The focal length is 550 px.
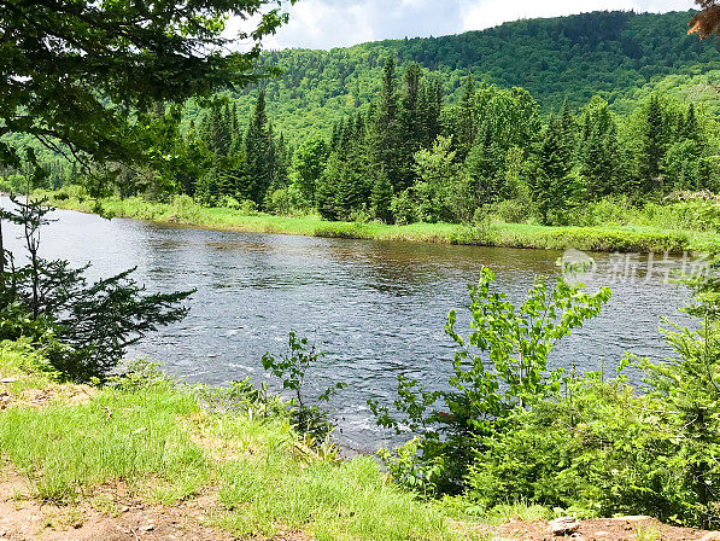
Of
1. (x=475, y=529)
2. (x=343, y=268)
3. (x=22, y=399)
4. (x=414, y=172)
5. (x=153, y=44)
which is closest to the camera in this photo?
(x=475, y=529)

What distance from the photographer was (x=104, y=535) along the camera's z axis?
3453 mm

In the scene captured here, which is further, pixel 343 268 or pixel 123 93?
pixel 343 268

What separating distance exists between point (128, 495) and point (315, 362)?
944 centimetres

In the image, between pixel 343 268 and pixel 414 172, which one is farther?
pixel 414 172

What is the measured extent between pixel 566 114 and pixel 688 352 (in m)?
74.4

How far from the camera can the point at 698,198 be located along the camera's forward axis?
27.3 feet

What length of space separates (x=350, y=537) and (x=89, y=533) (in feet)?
5.59

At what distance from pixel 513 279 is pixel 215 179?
58331mm

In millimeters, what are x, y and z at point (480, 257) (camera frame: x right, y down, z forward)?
(8388, -897, 38290)

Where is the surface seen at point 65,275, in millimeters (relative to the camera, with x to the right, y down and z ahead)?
(-5253, 94, 9585)

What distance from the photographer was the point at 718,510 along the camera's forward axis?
470 centimetres

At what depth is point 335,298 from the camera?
21.9 metres

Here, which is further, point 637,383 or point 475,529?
point 637,383

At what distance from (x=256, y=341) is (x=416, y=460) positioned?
28.5 feet

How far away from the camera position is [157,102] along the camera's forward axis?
9.28 meters

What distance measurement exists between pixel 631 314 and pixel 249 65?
16.9 meters

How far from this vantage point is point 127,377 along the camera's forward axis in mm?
7785

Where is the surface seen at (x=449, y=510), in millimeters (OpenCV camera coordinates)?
(859, 2316, 5318)

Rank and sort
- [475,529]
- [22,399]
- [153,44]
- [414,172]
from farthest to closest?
1. [414,172]
2. [153,44]
3. [22,399]
4. [475,529]

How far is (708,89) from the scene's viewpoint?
225 inches

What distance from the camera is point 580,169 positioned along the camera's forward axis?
229ft

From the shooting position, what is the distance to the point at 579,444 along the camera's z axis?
5624 mm
